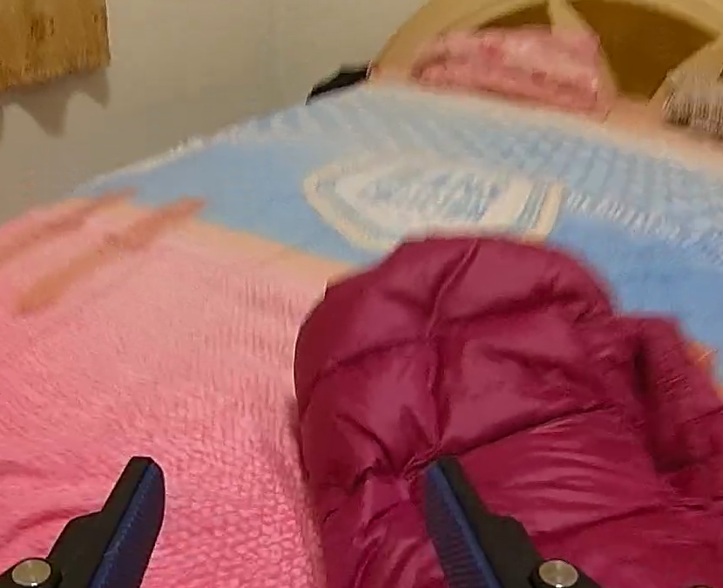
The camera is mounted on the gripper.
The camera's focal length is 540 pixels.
What distance separates pixel (239, 393) from the camera?
[A] 321 mm
[B] 149 mm
Answer: A
What distance separates pixel (106, 2) from the camera?
[A] 763 mm
[B] 1294 mm
[C] 450 mm
Answer: B
What distance separates pixel (184, 275) from the camera?
[A] 1996 mm
[B] 1209 mm
[C] 732 mm
[D] 443 mm
Answer: D
